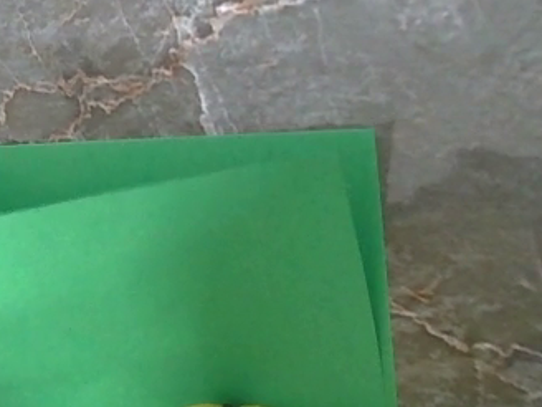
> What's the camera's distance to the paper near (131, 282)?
8.7 centimetres.
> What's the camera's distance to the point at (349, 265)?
7.7 centimetres.
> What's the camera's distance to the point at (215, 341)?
8.7 centimetres.
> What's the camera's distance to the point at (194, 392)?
9.2 centimetres.
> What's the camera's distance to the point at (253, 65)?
7.7 centimetres.
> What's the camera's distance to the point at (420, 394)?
7.9 centimetres.
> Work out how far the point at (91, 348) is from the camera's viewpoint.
9.3 centimetres.
